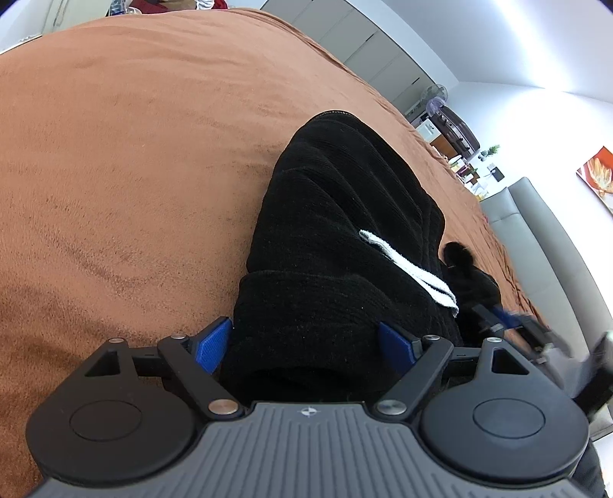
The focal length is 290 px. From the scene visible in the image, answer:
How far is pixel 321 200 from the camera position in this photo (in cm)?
17.1

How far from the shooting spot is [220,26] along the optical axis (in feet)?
1.495

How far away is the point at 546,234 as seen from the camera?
1.239 m

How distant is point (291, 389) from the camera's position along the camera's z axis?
12.9 cm

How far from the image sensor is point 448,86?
279.1 cm

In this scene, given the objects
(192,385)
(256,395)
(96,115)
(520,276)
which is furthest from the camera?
(520,276)

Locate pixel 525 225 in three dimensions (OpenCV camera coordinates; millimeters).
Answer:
(1329, -221, 1384)

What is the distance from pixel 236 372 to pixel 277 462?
79 mm

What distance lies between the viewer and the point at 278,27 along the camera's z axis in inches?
31.18

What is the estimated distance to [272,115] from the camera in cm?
35.4

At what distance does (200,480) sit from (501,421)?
0.070 metres

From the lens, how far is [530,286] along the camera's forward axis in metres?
1.204

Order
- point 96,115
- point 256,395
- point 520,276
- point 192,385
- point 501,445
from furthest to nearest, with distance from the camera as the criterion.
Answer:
point 520,276
point 96,115
point 256,395
point 192,385
point 501,445

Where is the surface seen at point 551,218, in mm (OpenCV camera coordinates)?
(1459, -255, 1247)

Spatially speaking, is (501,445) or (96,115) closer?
(501,445)

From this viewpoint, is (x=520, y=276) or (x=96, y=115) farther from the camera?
(x=520, y=276)

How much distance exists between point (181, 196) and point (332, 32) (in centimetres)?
337.0

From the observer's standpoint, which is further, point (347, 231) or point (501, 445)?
point (347, 231)

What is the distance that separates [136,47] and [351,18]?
3.262m

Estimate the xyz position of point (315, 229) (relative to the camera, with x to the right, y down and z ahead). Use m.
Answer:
(0.004, -0.018, 0.163)

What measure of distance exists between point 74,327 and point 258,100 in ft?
1.195

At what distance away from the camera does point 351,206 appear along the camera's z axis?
0.187 meters

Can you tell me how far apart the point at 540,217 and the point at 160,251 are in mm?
1913
